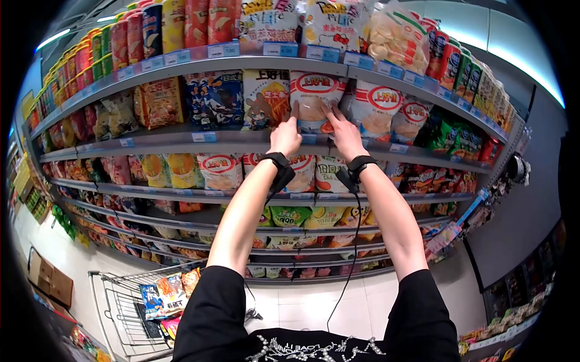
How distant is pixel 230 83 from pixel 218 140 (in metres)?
0.18

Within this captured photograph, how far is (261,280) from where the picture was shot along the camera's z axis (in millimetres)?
1304

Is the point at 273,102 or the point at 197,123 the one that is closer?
the point at 273,102

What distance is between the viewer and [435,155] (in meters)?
0.61

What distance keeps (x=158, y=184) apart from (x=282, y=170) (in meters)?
0.56

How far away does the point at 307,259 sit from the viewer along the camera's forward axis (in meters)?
1.20

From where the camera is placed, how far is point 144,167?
0.55 meters

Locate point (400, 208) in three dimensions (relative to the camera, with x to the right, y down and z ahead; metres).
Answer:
(0.202, 0.052, 0.293)

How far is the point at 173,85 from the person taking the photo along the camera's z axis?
0.48 metres

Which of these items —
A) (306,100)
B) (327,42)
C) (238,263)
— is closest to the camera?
(238,263)

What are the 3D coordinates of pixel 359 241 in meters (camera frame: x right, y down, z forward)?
(0.489, 0.435, 1.184)

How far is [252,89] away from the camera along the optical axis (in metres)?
0.50

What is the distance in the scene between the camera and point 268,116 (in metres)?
0.52

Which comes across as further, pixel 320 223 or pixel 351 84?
pixel 320 223

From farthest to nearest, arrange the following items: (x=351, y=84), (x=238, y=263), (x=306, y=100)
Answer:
(x=351, y=84) → (x=306, y=100) → (x=238, y=263)

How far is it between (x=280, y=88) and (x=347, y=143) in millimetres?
258

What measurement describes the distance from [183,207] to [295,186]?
0.60 meters

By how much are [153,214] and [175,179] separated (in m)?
0.45

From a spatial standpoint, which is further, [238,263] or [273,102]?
[273,102]

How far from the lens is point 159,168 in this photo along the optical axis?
589mm

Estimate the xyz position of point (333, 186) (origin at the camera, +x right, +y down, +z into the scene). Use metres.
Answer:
(0.163, 0.028, 0.680)

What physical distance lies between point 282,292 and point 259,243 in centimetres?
69.2

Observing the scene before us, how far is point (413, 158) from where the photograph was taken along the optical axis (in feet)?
2.14
